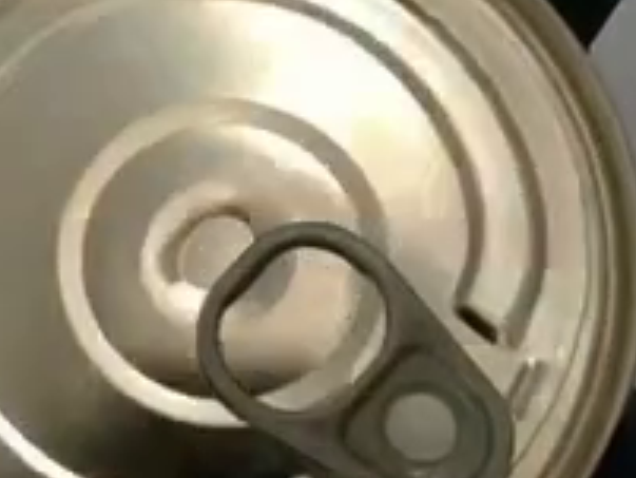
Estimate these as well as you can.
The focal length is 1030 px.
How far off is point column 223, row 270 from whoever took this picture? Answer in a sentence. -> The camera is 9.7 centimeters from point column 223, row 270.
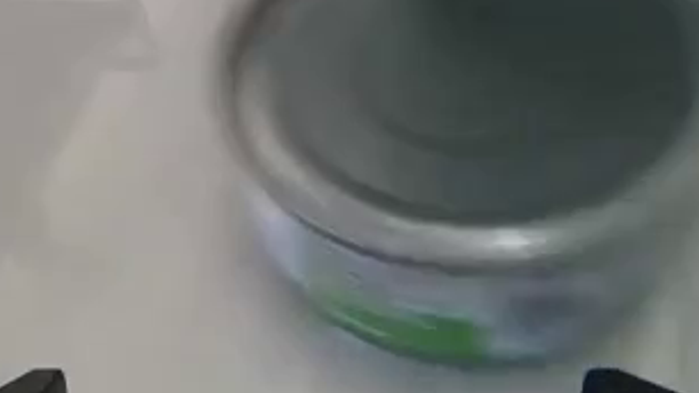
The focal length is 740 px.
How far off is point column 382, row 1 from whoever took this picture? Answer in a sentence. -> The camera is 13.1 centimeters from point column 382, row 1.
